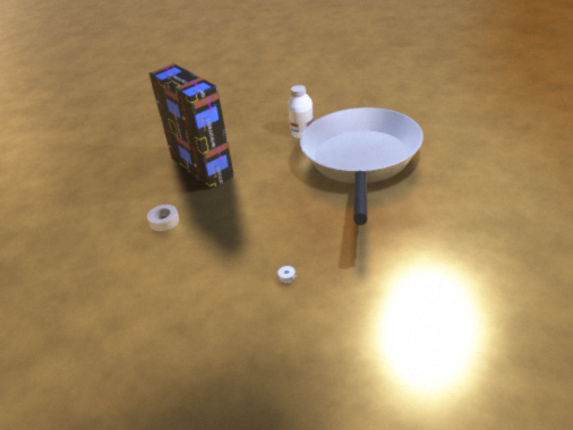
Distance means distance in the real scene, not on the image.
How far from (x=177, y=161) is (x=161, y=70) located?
195mm

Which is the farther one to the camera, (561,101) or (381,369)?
(561,101)

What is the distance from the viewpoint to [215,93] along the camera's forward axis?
104.5 centimetres

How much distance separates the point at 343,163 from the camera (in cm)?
115.4

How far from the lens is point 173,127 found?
45.07 inches

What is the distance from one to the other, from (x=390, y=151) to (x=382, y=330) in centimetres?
46.7

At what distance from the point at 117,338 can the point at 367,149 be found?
624 mm

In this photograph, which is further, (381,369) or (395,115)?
(395,115)

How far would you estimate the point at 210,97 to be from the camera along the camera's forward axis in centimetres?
104.2

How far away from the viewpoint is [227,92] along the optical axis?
1.47 m

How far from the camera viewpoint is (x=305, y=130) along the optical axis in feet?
3.90

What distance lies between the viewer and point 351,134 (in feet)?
4.07

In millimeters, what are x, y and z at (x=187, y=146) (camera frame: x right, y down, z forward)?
(-197, -136, 1134)

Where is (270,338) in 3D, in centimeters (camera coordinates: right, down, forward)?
(-2.4, 17.9, 82.4)

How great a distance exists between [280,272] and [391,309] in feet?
0.60

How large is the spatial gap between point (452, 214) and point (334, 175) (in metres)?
0.23

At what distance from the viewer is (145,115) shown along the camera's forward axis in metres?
1.42

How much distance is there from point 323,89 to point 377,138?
27.7 cm

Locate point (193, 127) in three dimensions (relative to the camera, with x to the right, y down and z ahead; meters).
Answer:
(-0.174, -0.164, 1.066)

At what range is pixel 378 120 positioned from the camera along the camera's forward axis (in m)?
1.23
